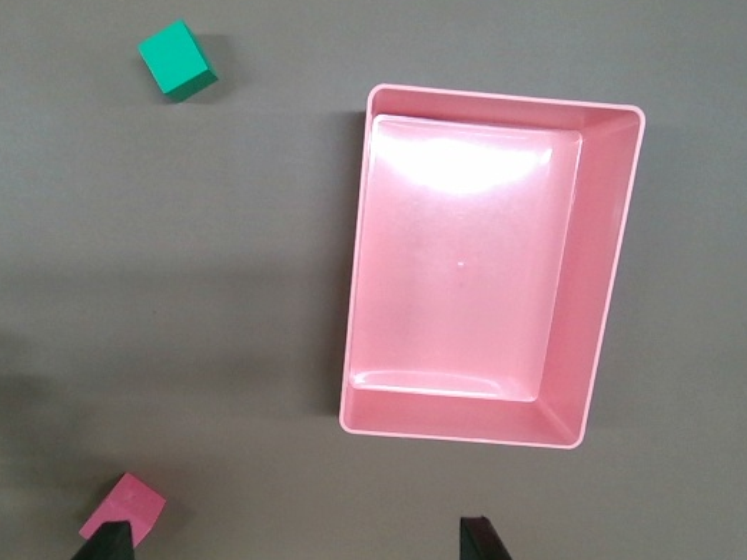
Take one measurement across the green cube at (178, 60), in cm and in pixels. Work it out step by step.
Actual size ≈ 5.2 cm
Edge pixels: (153, 76), (201, 48)
Size in the image = sqrt((201 - 153)^2 + (76 - 48)^2) = 56 px
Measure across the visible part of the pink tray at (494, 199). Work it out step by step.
Actual size ≈ 25.5 cm
Edge pixels: (355, 257), (613, 280)
Size in the image = sqrt((613 - 355)^2 + (280 - 257)^2) = 259 px
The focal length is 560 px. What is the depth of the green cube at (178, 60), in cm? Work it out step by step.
Distance = focal length * actual size / size in the image = 560 * 5.2 / 56 = 52.0 cm
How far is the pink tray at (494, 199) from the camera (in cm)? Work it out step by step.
Distance = focal length * actual size / size in the image = 560 * 25.5 / 259 = 55.1 cm
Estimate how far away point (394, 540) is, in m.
0.685
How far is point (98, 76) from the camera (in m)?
0.558
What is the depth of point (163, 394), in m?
0.641
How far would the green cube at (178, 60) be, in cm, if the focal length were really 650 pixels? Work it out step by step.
Distance = focal length * actual size / size in the image = 650 * 5.2 / 56 = 60.4 cm
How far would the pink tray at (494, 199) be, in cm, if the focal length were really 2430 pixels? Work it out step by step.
Distance = focal length * actual size / size in the image = 2430 * 25.5 / 259 = 239.2 cm
